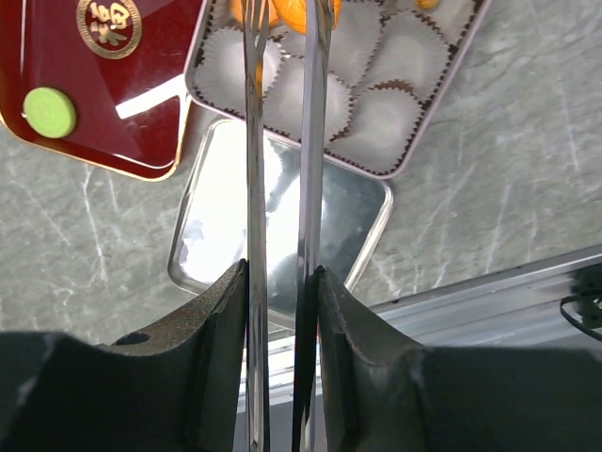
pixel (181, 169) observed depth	13.9 inches
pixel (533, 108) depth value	12.5 inches
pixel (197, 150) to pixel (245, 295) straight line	9.8 inches
